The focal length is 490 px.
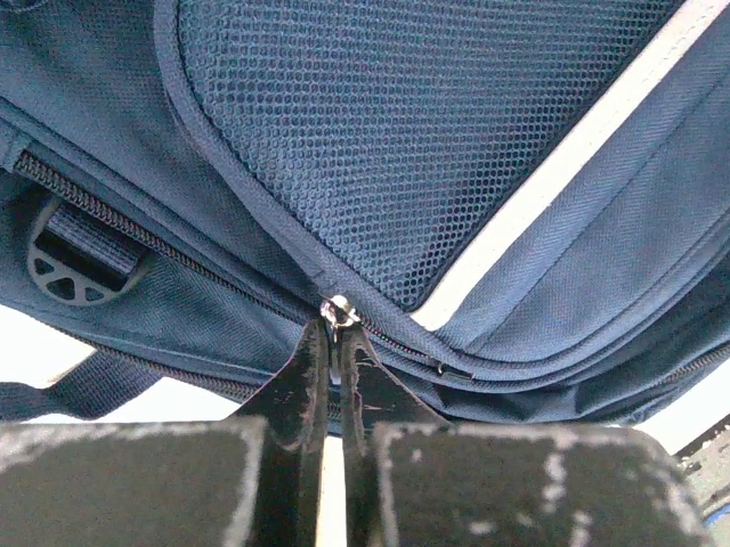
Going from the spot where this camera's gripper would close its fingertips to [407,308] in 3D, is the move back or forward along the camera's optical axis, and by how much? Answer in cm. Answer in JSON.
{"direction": "back", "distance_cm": 2.2}

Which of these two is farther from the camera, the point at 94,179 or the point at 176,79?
the point at 94,179

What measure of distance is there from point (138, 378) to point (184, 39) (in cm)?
13.9

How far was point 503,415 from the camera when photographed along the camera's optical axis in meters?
0.181

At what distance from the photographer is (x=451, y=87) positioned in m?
0.119

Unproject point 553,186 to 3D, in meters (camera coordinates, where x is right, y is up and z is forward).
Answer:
(0.050, 0.023, 0.133)

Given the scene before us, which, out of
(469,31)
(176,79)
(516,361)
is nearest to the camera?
(176,79)

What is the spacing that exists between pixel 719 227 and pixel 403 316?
11.0 centimetres

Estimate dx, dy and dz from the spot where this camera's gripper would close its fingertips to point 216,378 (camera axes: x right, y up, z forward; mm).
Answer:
(-44, -18, 20)

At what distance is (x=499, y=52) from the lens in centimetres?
12.1

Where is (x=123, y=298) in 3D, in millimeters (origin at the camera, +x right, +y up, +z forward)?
(-76, -8, 151)

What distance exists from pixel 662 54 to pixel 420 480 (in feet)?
0.484

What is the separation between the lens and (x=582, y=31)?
12.7 centimetres

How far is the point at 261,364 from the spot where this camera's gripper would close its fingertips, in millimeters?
41

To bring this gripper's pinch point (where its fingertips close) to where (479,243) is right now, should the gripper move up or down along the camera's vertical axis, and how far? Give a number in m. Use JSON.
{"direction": "up", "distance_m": 0.026}

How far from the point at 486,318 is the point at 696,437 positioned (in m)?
0.280

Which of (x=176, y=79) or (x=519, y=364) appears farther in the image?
(x=519, y=364)

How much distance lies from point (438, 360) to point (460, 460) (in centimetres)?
10.4

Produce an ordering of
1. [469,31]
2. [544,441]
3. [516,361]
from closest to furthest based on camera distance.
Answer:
[544,441] < [469,31] < [516,361]

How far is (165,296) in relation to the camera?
15.8 centimetres

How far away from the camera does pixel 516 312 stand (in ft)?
0.470

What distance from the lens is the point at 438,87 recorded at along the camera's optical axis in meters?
0.119

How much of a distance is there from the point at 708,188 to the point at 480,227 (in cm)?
8.0

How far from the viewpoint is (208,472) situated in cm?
3.2

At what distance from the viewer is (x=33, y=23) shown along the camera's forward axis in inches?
4.16

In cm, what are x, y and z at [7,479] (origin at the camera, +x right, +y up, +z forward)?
(-2.4, -1.4, 3.1)

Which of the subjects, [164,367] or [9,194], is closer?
[9,194]
